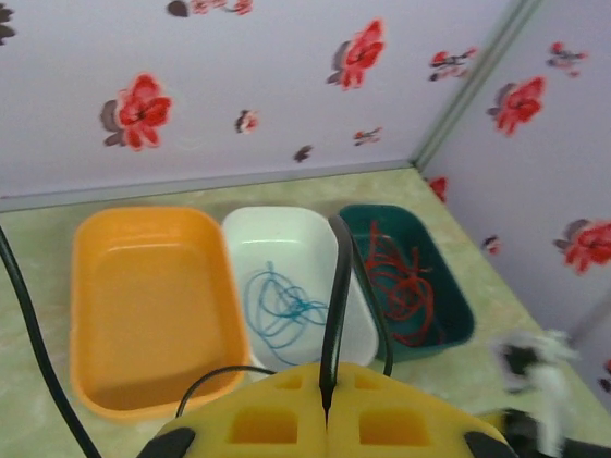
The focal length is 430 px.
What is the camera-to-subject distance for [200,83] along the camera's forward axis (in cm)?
56.9

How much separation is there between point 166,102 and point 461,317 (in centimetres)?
50.3

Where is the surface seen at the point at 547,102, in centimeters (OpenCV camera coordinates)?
(41.7, -21.8, 71.5)

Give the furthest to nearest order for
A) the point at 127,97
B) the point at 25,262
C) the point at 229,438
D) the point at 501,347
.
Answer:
the point at 127,97 > the point at 25,262 > the point at 501,347 > the point at 229,438

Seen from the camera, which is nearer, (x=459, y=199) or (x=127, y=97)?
(x=127, y=97)

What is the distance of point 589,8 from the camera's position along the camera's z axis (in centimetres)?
63.7

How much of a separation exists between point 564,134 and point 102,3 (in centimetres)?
70.0

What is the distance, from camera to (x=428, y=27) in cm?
67.2

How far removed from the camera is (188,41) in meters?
0.519

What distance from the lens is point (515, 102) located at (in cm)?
76.1

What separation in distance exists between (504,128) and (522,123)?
1.42 inches

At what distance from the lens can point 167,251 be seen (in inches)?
22.30

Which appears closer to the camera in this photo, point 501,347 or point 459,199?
point 501,347

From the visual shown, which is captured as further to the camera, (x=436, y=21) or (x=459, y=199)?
(x=459, y=199)

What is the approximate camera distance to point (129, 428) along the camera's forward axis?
430 millimetres

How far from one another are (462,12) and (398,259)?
1.365 feet

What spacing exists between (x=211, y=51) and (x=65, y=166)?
0.247 m

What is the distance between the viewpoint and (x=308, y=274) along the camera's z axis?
2.043 feet

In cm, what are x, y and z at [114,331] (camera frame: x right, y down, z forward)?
(-21.1, 11.4, 48.2)

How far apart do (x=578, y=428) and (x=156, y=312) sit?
0.615 m

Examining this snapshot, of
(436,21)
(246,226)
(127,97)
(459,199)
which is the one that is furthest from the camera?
(459,199)

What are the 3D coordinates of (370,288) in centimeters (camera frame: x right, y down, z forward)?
(8.5, 7.8, 55.4)

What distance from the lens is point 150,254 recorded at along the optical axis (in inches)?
21.92
